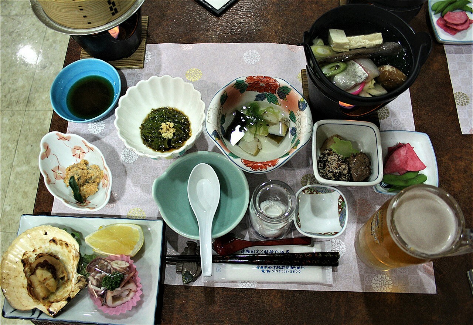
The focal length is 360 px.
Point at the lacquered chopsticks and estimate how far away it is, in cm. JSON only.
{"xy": [269, 258], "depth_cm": 46.4}
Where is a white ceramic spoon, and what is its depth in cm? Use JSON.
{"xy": [204, 208], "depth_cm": 47.6}
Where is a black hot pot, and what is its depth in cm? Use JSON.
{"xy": [360, 25], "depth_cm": 47.9}
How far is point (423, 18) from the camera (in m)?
0.600
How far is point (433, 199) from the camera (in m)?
0.411
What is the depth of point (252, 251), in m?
0.478
